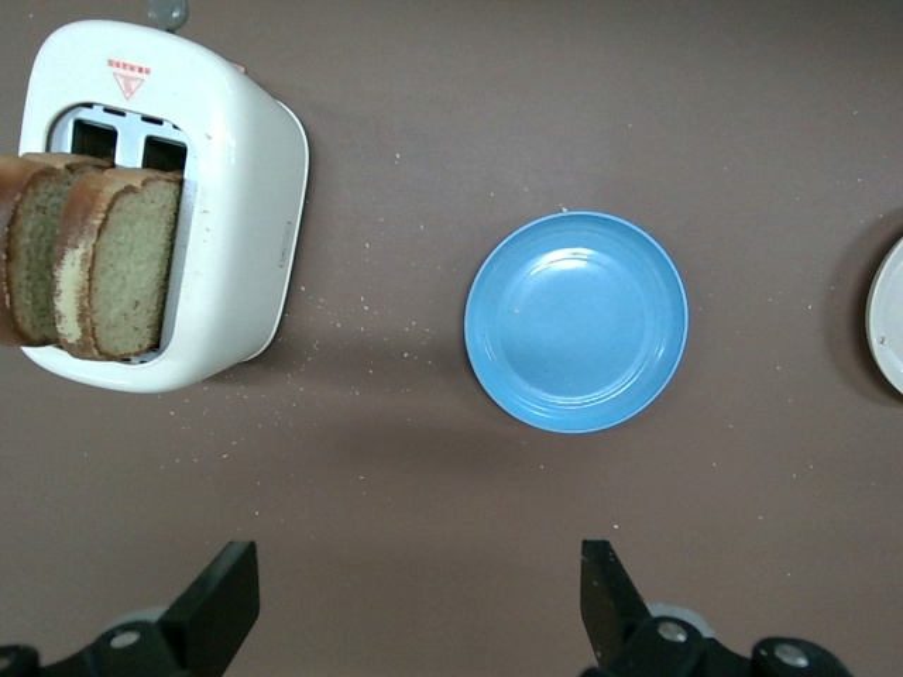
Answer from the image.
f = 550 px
Query: Determine the 3D coordinates of the toaster in the camera frame, defined as x right, y down, z forward, and express them in cm.
Result: [-13.5, -10.5, 32.7]
Query: Hey, could you tell me where the bread sits relative to the gripper camera? Give me x, y, z in cm, with the axes defined as x right, y down, z forward.
Result: [-17.6, -4.4, 26.7]
